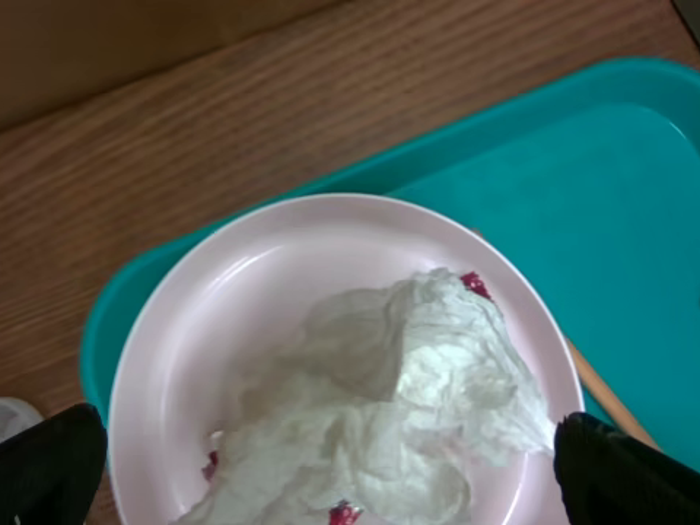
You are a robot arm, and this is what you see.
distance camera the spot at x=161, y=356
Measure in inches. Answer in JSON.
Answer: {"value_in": 7.8}
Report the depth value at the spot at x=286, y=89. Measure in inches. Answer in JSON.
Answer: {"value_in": 9.3}
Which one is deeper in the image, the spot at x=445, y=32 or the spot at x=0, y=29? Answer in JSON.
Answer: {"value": "spot at x=445, y=32"}
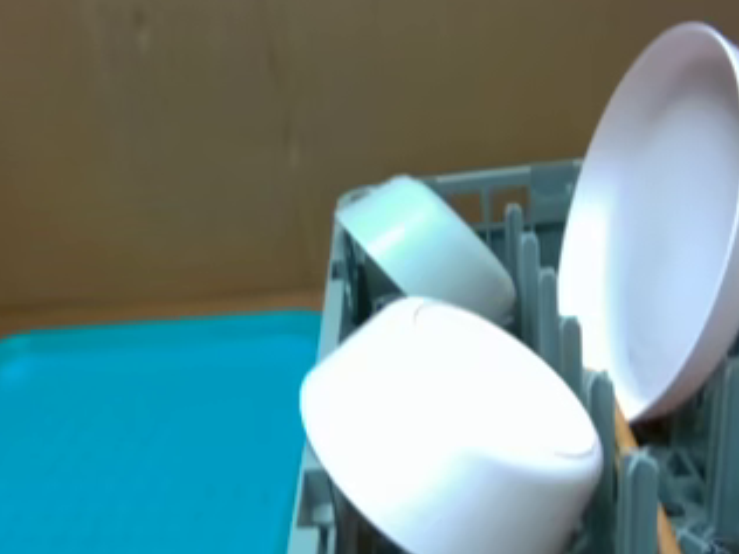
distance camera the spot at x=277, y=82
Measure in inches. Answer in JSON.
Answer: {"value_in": 23.3}
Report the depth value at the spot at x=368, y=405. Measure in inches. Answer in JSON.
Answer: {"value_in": 10.1}
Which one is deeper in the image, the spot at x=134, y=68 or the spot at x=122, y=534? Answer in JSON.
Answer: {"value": "spot at x=134, y=68"}
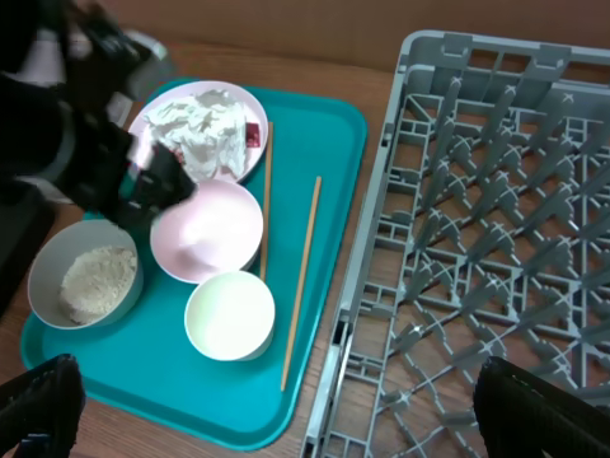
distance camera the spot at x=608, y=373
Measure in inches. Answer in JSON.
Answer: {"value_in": 15.1}
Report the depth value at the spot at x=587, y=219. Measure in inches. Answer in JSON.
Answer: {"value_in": 17.7}
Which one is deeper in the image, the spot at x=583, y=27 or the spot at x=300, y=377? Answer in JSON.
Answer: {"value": "spot at x=583, y=27"}
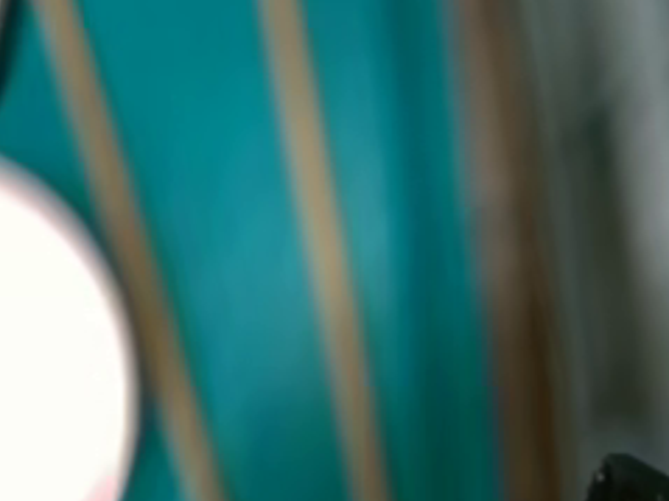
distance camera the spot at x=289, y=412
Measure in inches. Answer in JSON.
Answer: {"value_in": 9.3}
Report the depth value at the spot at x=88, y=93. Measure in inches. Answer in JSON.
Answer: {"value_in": 9.7}
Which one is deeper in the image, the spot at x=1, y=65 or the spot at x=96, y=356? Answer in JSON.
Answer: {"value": "spot at x=1, y=65"}
